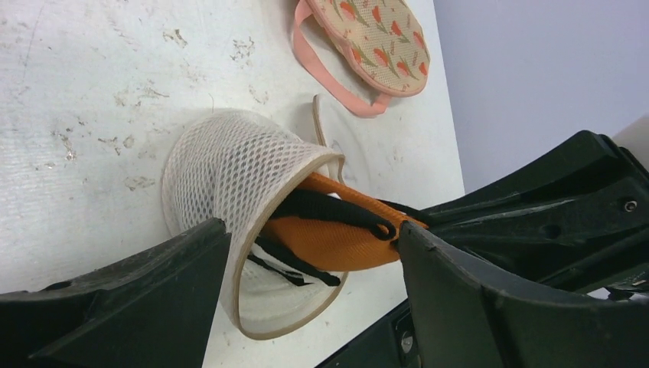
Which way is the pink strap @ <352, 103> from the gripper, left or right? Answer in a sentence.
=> The lateral correction needed for the pink strap @ <352, 103> is to the right.
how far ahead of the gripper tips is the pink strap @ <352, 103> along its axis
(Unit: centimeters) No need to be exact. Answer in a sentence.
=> The remaining forward travel before the fingers are even with the pink strap @ <352, 103> is 29 centimeters.
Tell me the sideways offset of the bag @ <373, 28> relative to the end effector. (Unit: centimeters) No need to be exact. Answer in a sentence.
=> The side offset from the fingertips to the bag @ <373, 28> works out to 7 centimeters right.
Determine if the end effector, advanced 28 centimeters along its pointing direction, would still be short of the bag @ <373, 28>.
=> Yes.
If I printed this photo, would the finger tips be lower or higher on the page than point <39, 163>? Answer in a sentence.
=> In the photo, the finger tips appear lower than point <39, 163>.
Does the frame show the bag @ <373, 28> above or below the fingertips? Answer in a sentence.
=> The bag @ <373, 28> appears above the fingertips in the frame.
